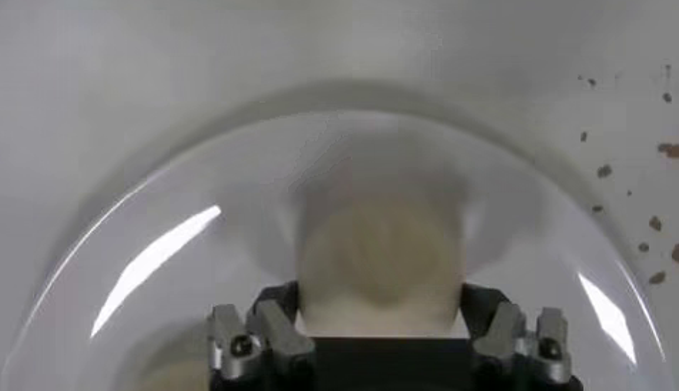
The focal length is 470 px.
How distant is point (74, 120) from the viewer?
0.247m

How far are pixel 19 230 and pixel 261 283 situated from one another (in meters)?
0.125

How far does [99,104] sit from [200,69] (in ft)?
0.180

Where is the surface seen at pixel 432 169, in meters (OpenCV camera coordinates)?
(0.047, -0.013, 0.235)

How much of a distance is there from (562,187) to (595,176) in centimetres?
2.0

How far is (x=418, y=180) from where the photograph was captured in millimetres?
237

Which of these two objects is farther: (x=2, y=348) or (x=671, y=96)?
(x=671, y=96)

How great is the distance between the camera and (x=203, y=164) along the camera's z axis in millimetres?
223

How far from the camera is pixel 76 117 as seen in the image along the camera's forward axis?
0.811 ft

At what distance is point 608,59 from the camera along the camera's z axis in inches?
10.17

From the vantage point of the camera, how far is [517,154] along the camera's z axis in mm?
253

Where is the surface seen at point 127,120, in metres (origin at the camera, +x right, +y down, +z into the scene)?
(-0.109, -0.039, 0.248)

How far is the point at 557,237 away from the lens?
0.767ft

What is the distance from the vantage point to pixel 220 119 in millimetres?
249

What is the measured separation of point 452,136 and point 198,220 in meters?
0.129

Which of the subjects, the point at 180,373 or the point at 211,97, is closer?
the point at 180,373

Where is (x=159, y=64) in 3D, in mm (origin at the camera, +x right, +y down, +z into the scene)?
(-95, -69, 250)

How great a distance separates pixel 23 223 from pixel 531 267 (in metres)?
0.258

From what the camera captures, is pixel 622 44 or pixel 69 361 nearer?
pixel 69 361

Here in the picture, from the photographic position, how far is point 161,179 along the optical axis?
22.1 cm

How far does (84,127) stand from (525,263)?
0.777 feet
